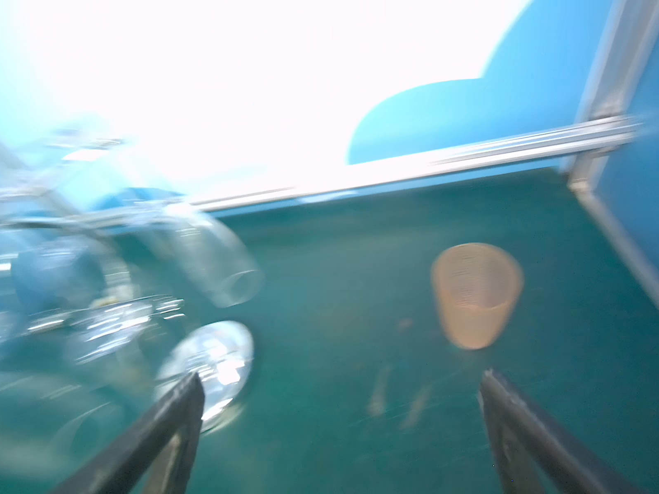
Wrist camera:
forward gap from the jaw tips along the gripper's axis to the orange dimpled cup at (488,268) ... 0.197 m
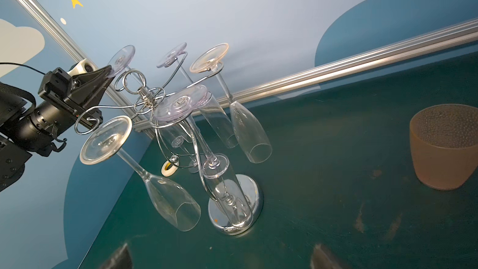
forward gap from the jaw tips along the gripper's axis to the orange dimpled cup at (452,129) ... 0.207 m
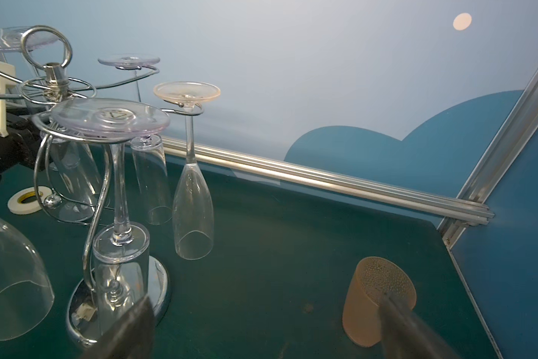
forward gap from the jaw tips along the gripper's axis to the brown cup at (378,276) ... 0.203 m
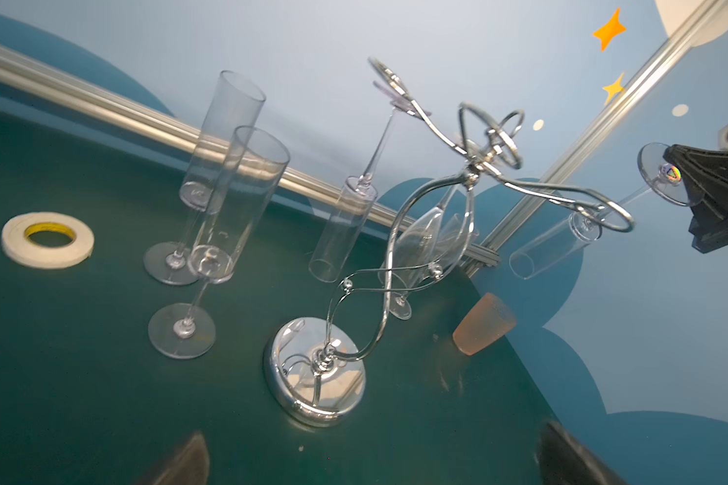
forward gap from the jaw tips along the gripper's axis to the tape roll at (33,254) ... 0.240 m
